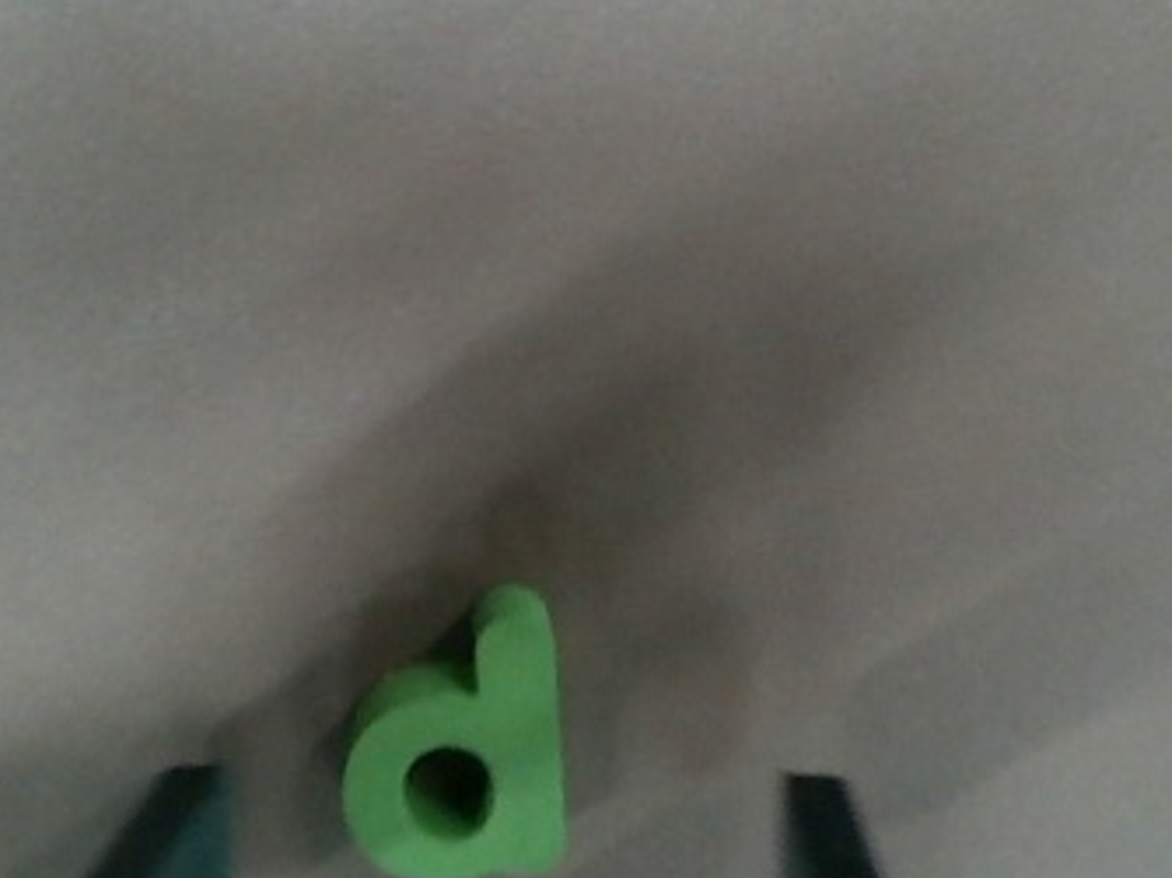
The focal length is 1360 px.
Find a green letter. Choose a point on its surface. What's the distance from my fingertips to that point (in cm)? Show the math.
Where the fingertips would meet: pixel (514, 830), depth ≈ 16.4 cm
Green letter: pixel (460, 743), depth ≈ 14.9 cm
Ahead = object depth - fingertip depth = 14.9 - 16.4 = -1.5 cm
Right of the fingertips ≈ -0.5 cm
Down from the fingertips ≈ -1.5 cm
Distance = sqrt(ahead^2 + right^2 + down^2) = sqrt((-1.5)^2 + (-0.5)^2 + (-1.5)^2) = 2.2 cm
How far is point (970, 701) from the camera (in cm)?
16.1
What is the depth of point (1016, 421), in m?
0.153
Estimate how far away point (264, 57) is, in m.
0.136
